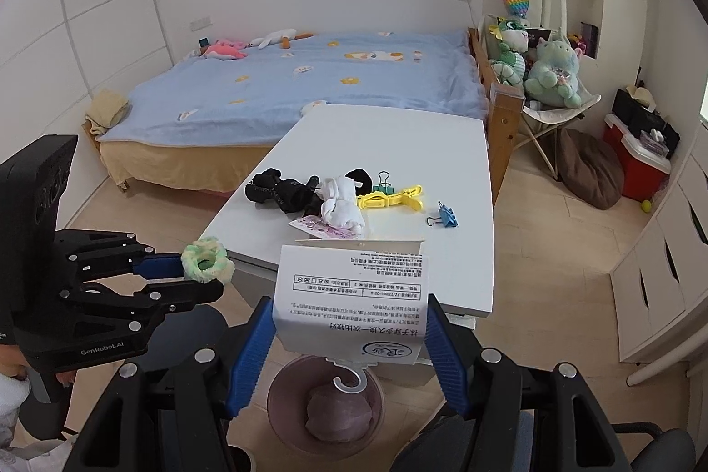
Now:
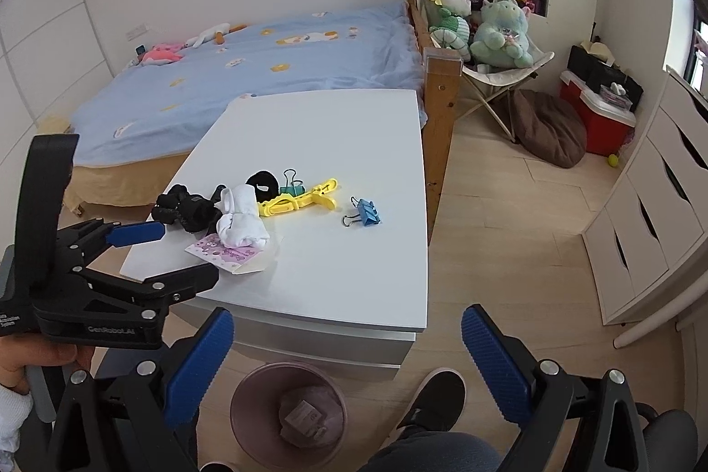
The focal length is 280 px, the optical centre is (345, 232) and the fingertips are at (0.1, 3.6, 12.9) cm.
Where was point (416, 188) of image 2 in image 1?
[485, 204]
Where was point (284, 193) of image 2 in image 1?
[377, 191]
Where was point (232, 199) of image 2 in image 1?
[336, 187]
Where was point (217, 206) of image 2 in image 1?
[318, 192]
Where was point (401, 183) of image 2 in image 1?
[473, 198]
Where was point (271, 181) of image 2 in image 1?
[366, 179]
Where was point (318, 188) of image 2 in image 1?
[407, 191]
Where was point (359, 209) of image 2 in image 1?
[441, 213]
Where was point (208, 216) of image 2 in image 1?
[305, 199]
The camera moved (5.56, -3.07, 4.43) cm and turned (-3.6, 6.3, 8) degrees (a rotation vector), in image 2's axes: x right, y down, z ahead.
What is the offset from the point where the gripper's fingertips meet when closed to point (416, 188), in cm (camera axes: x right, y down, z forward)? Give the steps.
Same point in image 1: (485, 204)
Lens distortion: too large to triangulate
Depth by eye ~ 28.4 cm
Right of the camera ~ 7.4 cm
Down from the camera ~ -4.5 cm
From the fingertips = (right, down, depth) - fingertips = (7.4, -4.5, 28.4) - (0.1, 3.6, 12.9) = (7.3, -8.1, 15.5) cm
Between the fingers? no
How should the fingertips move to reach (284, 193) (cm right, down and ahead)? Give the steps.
Same point in image 1: (377, 191)
Lens distortion: small
With the camera's turn undone = (377, 191) rotated by (3.6, -6.3, -8) degrees = (339, 171)
Disparity in x = 339 - 284 = 55 px
Pixels from centre = 339 - 345 = -6 px
Depth = (focal length * move right - pixels from centre * move ahead) / disparity = (280 * 5.56 - (-6) * 4.43) / 55 = (1556.8 - (-26.58)) / 55 = 1583.38 / 55 = 28.8 cm
Right of the camera ~ -6.5 cm
Down from the camera ~ -4.1 cm
From the fingertips = (right, down, depth) - fingertips = (-6.5, -4.1, 28.8) - (0.1, 3.6, 12.9) = (-6.6, -7.7, 15.9) cm
Between the fingers? no
